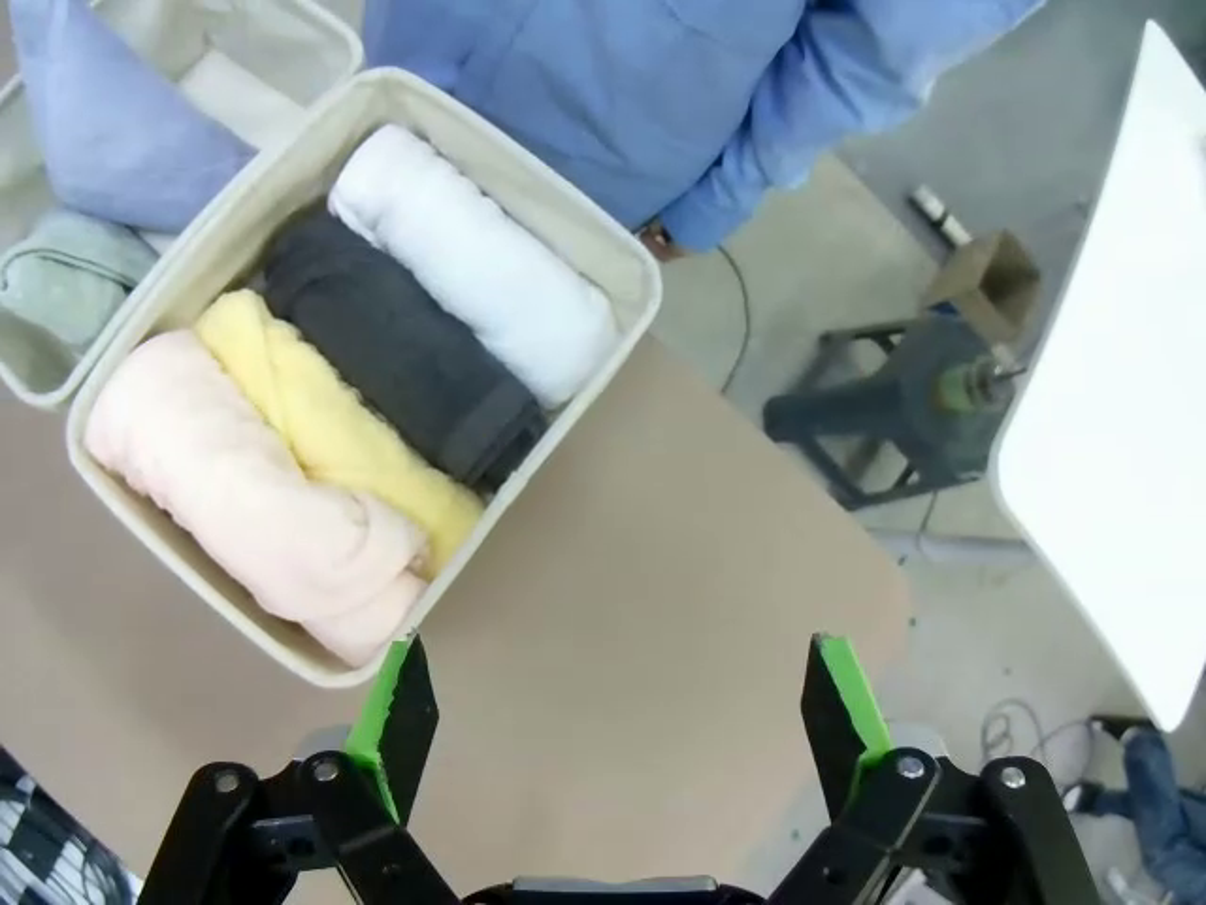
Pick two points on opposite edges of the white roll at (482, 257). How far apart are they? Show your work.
Actual size: about 6.7 cm
Edge pixels: (440, 303), (515, 221)
Size in pixels = sqrt((515 - 440)^2 + (303 - 221)^2) = 111 px
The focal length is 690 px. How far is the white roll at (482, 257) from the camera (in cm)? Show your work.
Depth = focal length * actual size / size in pixels = 690 * 6.7 / 111 = 41.6 cm
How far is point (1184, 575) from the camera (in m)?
0.685
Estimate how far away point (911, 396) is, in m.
1.137
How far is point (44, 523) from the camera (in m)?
0.386
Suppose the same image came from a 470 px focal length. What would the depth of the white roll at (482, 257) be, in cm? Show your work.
Depth = focal length * actual size / size in pixels = 470 * 6.7 / 111 = 28.4 cm
